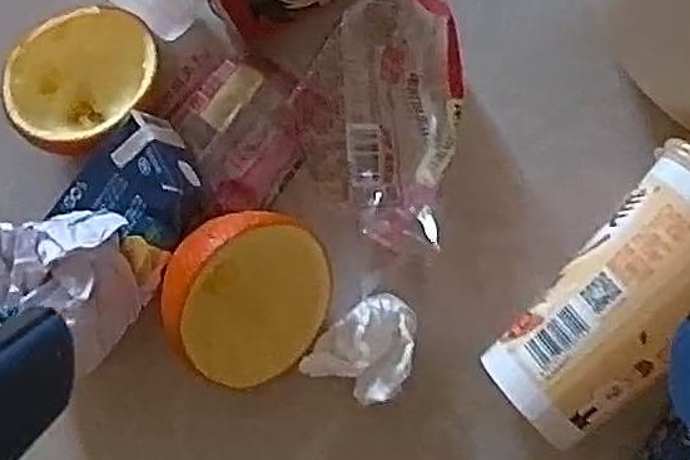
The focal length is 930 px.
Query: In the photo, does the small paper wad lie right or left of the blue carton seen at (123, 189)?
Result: right
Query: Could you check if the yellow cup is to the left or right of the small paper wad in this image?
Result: right
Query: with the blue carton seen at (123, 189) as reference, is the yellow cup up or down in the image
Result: down
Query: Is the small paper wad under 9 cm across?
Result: Yes
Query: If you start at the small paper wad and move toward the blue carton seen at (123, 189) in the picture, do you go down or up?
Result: up
